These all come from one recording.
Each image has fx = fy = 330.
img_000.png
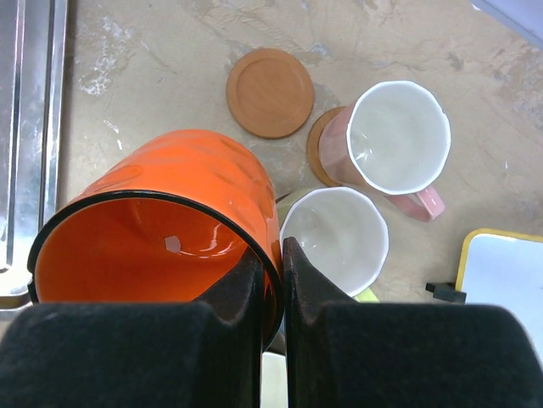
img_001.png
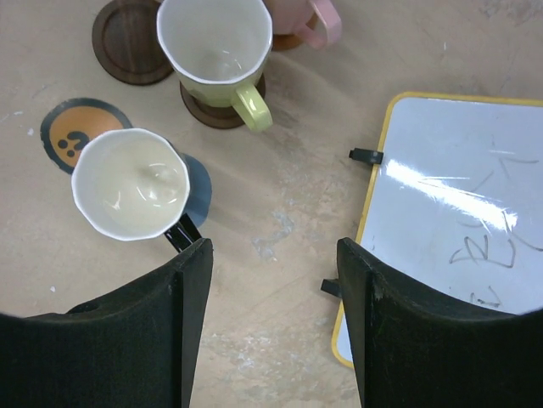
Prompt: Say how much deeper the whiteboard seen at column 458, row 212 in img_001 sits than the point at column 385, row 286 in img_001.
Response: 9.2 in.

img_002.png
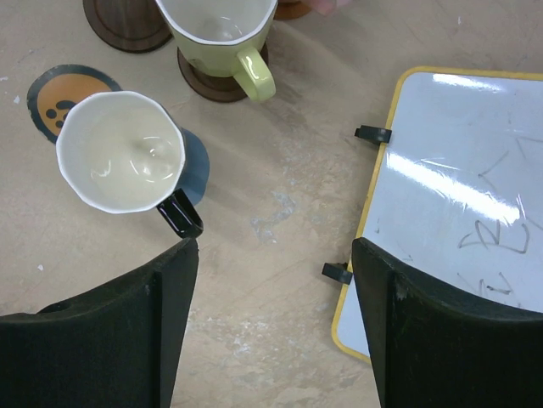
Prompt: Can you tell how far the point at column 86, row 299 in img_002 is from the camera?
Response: 3.2 in.

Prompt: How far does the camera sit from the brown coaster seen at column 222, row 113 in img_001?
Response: 13.9 in.

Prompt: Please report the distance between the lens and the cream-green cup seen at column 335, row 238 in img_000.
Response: 12.5 in.

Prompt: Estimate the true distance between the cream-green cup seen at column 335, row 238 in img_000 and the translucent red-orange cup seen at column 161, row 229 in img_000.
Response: 7.3 in.

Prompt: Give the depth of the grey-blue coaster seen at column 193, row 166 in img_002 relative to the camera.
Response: 13.5 in.

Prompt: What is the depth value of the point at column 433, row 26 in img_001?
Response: 15.2 in.

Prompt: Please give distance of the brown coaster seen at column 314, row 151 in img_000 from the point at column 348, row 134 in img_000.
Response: 4.4 in.

